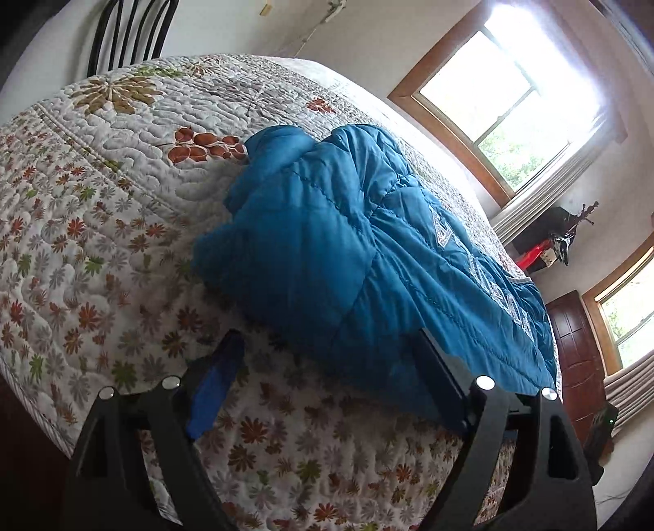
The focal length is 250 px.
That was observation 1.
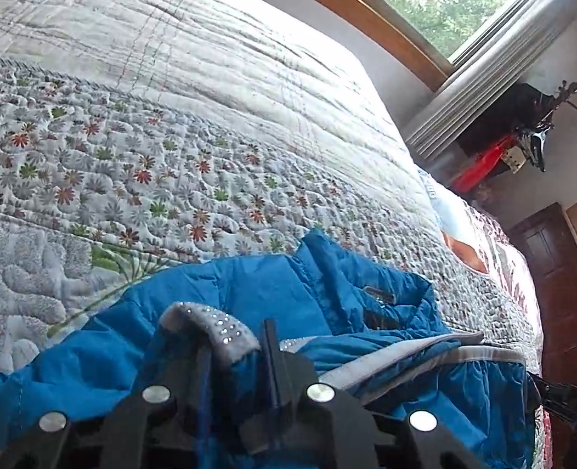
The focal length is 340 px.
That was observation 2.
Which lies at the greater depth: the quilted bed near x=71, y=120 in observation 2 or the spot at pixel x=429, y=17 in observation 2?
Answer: spot at pixel x=429, y=17 in observation 2
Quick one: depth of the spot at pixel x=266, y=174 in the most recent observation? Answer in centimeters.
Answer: 32.3
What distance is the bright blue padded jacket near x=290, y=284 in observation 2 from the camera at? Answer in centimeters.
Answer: 22.8
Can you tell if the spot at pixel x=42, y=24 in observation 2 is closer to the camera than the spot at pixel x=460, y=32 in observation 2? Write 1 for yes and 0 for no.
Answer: 1
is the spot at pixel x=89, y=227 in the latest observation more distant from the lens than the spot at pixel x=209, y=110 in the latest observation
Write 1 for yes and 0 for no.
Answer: 0
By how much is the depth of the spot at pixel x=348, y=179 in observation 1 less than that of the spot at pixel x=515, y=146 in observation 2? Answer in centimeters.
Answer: 173.9
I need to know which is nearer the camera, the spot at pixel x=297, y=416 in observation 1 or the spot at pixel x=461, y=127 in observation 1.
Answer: spot at pixel x=297, y=416 in observation 1
